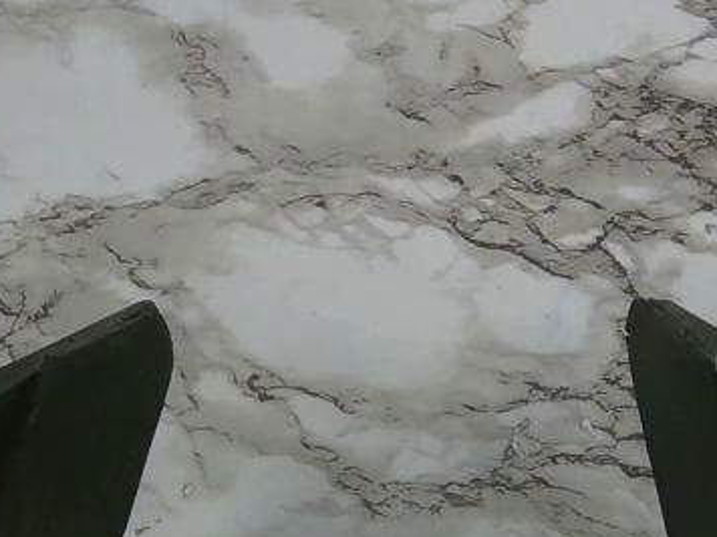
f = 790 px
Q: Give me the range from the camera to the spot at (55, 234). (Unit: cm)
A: 25.4 cm
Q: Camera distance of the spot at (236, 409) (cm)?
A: 21.1 cm
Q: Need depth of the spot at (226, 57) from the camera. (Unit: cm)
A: 27.4 cm
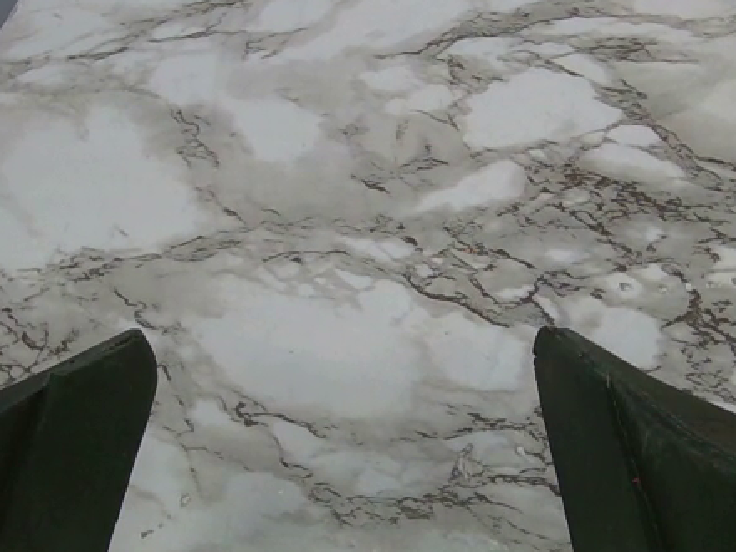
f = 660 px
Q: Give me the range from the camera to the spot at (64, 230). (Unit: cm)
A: 25.7 cm
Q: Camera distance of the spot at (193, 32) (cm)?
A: 30.6 cm
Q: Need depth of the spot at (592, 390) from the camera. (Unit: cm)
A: 11.3 cm
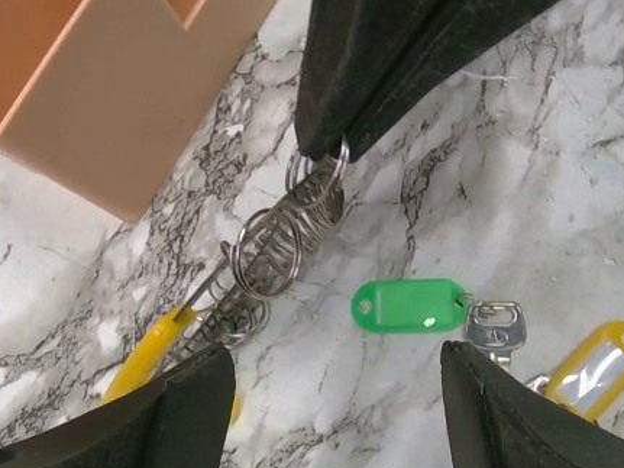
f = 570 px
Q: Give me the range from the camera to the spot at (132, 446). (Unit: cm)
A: 8.4 cm
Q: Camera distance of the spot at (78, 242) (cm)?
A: 28.2 cm
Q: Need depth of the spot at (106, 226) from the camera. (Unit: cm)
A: 28.1 cm
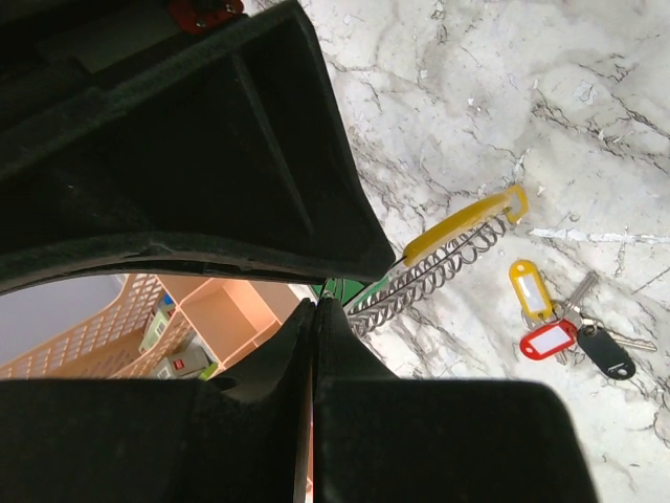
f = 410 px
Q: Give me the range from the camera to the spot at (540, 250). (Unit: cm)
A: 31.1 cm
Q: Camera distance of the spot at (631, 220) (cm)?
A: 27.4 cm
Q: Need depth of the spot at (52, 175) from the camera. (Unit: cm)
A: 6.5 cm
